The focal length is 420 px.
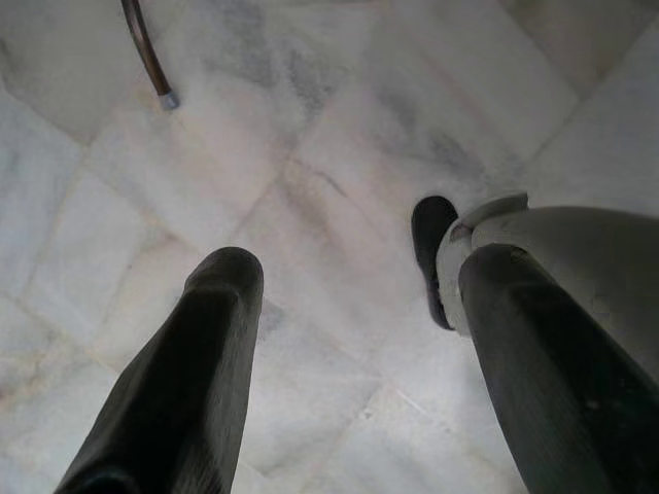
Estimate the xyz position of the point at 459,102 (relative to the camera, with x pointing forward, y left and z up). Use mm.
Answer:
(584, -181, 204)

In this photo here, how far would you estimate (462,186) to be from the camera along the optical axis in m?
0.59

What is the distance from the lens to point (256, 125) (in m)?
0.61

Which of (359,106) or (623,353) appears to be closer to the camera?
(623,353)

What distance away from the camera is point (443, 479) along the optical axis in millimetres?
629

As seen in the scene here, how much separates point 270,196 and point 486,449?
505 millimetres

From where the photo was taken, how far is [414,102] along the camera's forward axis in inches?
23.23

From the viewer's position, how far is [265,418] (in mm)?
649

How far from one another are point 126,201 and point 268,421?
0.41m

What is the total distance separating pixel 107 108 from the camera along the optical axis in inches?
24.91

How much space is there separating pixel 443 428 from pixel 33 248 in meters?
0.71

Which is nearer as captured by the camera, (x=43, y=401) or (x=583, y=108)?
(x=583, y=108)

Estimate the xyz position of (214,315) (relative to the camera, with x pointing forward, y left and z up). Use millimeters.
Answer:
(71, 20, -12)

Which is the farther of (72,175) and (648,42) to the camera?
(72,175)

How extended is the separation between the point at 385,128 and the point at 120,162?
0.41m

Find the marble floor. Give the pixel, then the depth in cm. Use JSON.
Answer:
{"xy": [310, 124], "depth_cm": 60.6}

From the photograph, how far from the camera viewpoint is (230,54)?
2.006ft

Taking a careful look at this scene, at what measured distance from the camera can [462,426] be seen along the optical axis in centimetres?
62.1
